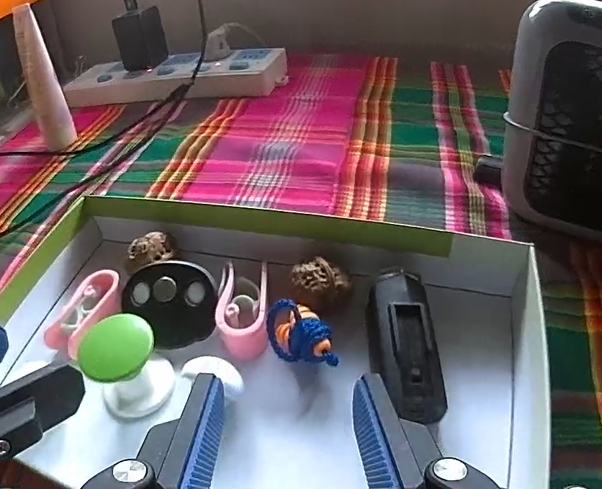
the green-capped mushroom located at (117, 343) distance from lens:
16 centimeters
farther from lens, the spot at (60, 445) or the spot at (11, 227):
The spot at (11, 227)
closer: the spot at (449, 472) or the spot at (305, 230):
The spot at (449, 472)
depth difference (the spot at (255, 39) farther than the spot at (164, 277)):
29 centimeters
camera depth of the spot at (315, 326):
17 centimeters
spatial distance the spot at (164, 277) to the green-capped mushroom located at (117, 343):
4 centimeters
